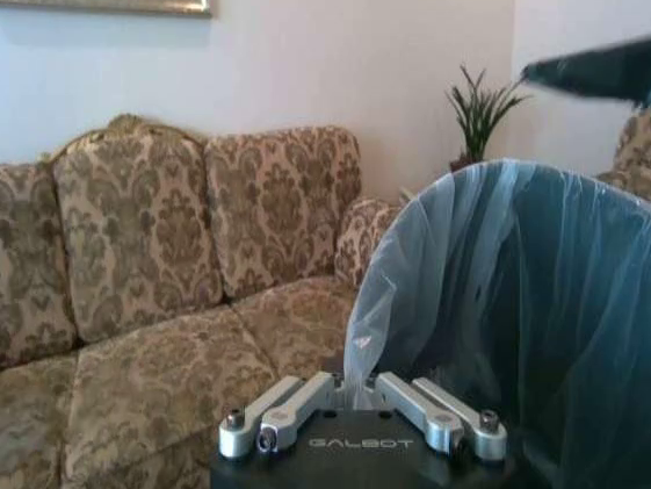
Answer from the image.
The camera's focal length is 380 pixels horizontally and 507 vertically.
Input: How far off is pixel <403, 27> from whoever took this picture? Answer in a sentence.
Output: The camera sees pixel <403, 27> at a depth of 227 centimeters.
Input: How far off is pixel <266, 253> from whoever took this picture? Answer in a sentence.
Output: The camera sees pixel <266, 253> at a depth of 166 centimeters.
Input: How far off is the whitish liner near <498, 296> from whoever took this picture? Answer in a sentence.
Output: The camera sees the whitish liner near <498, 296> at a depth of 26 centimeters.
